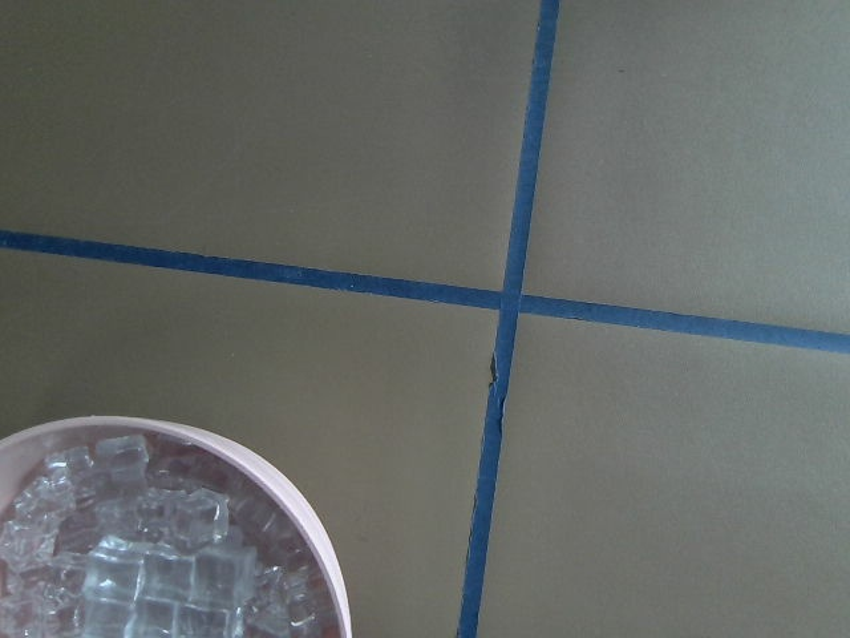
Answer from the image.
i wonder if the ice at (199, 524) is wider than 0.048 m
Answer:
No
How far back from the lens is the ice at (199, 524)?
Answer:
It's about 0.290 m away.
